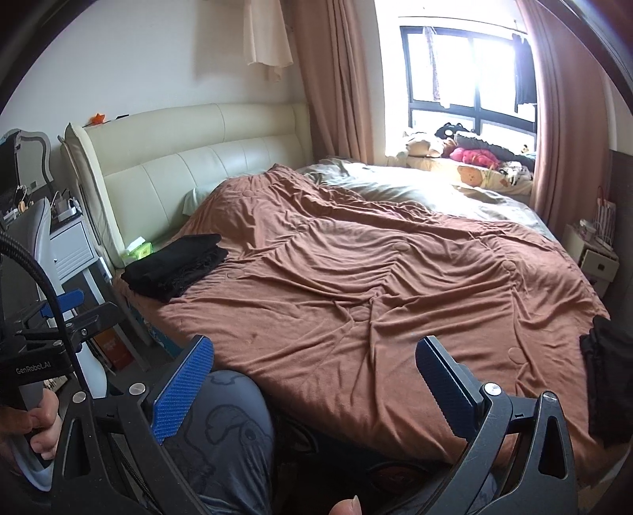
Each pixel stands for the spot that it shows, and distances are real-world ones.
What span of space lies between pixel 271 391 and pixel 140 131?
119.0 centimetres

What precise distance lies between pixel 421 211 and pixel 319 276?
49.8 cm

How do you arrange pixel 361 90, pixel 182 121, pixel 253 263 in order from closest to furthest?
pixel 253 263
pixel 182 121
pixel 361 90

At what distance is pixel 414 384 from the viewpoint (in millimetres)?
300

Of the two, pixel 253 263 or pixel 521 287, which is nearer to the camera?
pixel 521 287

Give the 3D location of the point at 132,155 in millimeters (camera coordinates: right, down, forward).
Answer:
(-806, -502, 812)

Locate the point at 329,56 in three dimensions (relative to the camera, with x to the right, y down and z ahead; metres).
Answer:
(0.124, -1.610, 1.387)

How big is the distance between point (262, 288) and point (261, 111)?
144.9 centimetres

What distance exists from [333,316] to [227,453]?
31.3 cm

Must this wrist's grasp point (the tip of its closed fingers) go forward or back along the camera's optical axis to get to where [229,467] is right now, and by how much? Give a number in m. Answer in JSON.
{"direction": "forward", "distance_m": 0.085}

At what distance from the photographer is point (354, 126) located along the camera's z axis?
1.62m

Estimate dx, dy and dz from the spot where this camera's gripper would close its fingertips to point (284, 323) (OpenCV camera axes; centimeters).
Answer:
(-5.5, 6.8, 33.4)

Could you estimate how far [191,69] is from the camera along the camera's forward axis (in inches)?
39.38

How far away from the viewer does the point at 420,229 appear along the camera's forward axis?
0.72 metres

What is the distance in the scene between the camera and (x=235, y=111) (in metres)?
1.27

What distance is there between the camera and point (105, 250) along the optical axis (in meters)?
0.71

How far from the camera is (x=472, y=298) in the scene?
44.4 centimetres

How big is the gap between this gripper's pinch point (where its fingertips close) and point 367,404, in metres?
0.23

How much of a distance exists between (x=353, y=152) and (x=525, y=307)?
5.399 ft

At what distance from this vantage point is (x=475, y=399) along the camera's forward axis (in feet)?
0.20

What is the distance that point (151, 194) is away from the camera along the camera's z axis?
2.955 ft

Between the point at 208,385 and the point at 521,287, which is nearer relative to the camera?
the point at 208,385

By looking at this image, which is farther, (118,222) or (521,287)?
(118,222)

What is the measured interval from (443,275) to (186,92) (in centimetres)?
155.1

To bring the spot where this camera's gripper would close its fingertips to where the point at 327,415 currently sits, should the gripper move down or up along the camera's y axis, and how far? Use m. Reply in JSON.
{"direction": "down", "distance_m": 0.160}

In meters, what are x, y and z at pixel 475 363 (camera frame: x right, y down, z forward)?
(0.250, 0.146, 0.304)

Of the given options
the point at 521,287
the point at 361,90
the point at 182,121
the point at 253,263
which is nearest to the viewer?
the point at 521,287
